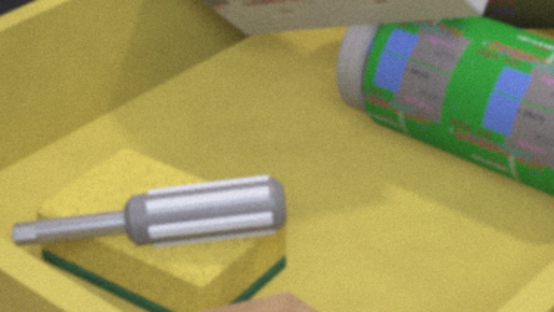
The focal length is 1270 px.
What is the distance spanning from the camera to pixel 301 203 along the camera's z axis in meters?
0.583

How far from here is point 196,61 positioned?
2.272 feet

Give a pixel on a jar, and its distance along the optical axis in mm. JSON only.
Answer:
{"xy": [504, 102], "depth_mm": 559}

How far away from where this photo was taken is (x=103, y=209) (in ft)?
1.739

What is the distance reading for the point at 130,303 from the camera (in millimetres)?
524

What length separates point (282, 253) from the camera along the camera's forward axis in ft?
1.757

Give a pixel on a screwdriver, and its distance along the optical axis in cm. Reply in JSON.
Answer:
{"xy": [174, 215], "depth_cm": 49.5}

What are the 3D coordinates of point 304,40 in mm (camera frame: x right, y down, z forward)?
(15, -65, 717)

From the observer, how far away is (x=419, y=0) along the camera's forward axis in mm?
558

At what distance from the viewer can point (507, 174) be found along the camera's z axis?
0.577m

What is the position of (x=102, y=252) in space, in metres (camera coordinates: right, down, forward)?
(-0.071, 0.039, 0.518)

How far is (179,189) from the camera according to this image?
1.647 ft
